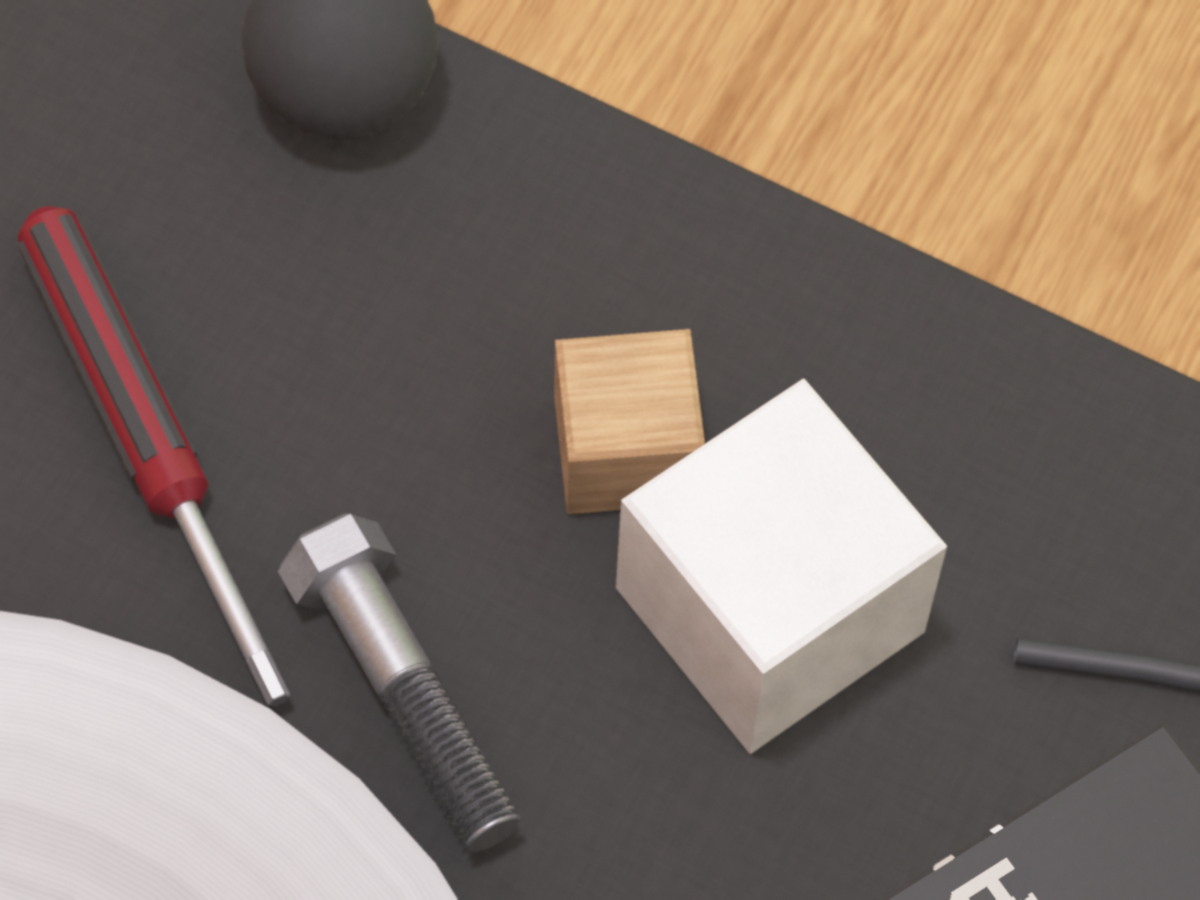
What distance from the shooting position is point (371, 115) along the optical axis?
72.7 cm

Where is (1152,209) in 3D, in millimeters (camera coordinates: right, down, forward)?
(246, -107, 1615)

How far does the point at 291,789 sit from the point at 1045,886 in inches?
9.05

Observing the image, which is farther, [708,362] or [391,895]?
[708,362]

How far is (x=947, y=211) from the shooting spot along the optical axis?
1612 millimetres

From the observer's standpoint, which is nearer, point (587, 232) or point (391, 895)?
point (391, 895)

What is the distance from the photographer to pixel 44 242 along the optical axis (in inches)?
28.44

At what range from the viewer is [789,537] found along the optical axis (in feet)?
2.183

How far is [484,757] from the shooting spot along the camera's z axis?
681 mm

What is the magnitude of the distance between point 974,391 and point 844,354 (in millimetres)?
27

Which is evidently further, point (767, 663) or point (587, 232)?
point (587, 232)

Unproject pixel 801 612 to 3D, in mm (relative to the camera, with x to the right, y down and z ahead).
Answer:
(37, 30, 659)

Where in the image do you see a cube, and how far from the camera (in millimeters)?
[623, 413], 694 millimeters

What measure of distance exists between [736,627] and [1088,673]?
0.082 m

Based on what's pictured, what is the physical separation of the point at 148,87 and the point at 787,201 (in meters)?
0.135

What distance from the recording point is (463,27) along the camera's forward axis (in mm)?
1649

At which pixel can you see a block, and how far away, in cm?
[777,564], 66.3 cm

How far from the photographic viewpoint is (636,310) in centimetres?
73.4

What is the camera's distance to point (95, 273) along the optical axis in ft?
2.364
